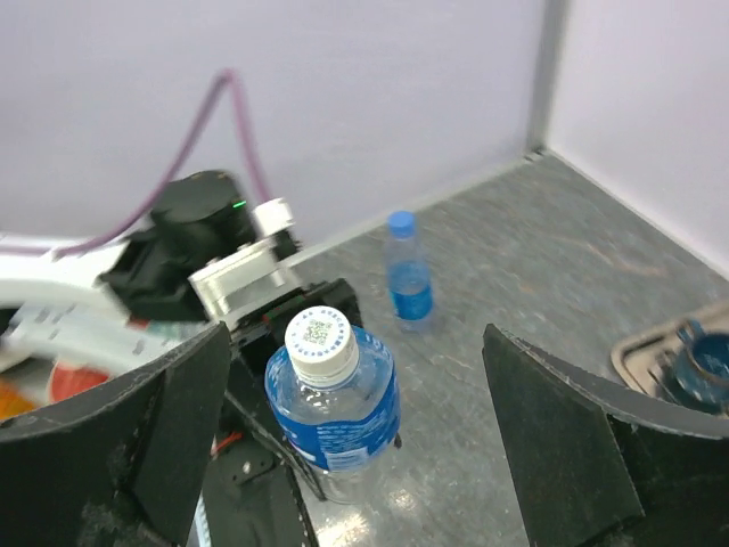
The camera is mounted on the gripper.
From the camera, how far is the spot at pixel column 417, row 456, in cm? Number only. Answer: 57.8
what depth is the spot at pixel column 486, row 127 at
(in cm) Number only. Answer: 90.9
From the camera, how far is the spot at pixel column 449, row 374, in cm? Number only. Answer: 64.6
